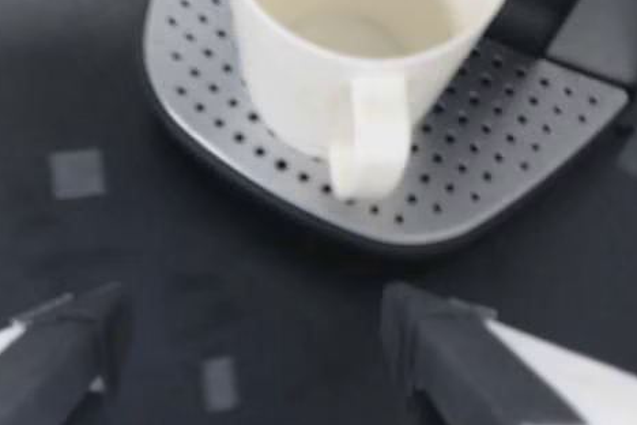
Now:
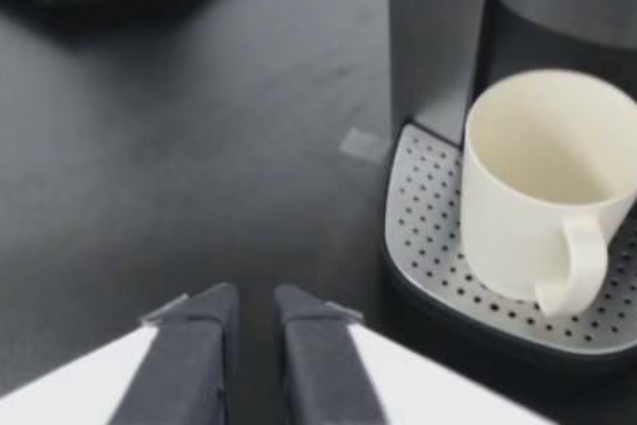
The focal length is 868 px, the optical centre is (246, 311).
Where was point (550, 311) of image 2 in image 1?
[345, 189]
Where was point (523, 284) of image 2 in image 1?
[315, 142]
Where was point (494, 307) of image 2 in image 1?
[281, 164]
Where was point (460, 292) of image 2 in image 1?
[239, 138]
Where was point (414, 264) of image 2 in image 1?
[180, 91]
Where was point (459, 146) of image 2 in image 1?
out of view
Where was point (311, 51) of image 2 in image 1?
out of view
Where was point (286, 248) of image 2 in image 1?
[25, 41]
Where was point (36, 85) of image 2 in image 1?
out of view
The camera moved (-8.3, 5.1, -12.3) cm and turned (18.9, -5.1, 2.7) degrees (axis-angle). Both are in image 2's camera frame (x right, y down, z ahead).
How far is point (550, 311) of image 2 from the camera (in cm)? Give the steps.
In image 1: (345, 189)
Lens distortion: small
With the camera's turn undone = (345, 189) rotated by (-18.9, 5.1, -2.7) degrees = (427, 472)
Disparity in y = 472 - 311 = 161 px
Pixels from centre = 472 - 311 = 161 px
Depth = (focal length * move down - pixels from centre * move ahead) / disparity = (868 * 5.1 - 161 * (-12.3)) / 161 = (4426.8 - (-1980.3)) / 161 = 6407.1 / 161 = 39.8 cm
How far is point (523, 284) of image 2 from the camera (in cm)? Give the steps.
In image 1: (315, 142)
Lens distortion: small
With the camera's turn undone = (315, 142) rotated by (-18.9, 5.1, -2.7) degrees = (392, 426)
Disparity in y = 426 - 284 = 142 px
Pixels from centre = 426 - 311 = 115 px
Depth = (focal length * move down - pixels from centre * move ahead) / disparity = (868 * 5.1 - 115 * (-12.3)) / 142 = (4426.8 - (-1414.5)) / 142 = 5841.3 / 142 = 41.1 cm
